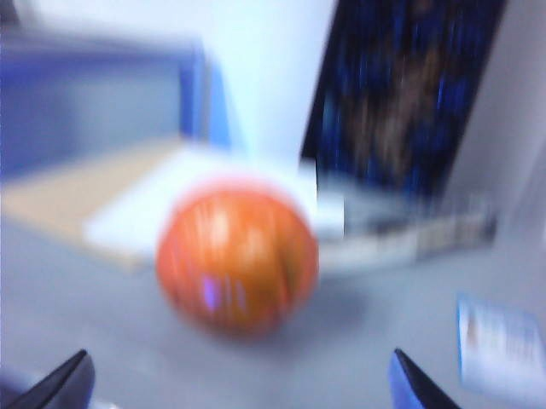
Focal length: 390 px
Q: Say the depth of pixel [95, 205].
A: 295 millimetres
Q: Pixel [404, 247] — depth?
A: 285 millimetres
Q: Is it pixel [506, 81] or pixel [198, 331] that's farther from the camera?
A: pixel [506, 81]
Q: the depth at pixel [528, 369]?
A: 194 millimetres
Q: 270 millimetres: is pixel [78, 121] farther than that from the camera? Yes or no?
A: yes
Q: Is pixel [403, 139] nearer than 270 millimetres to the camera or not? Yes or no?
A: no
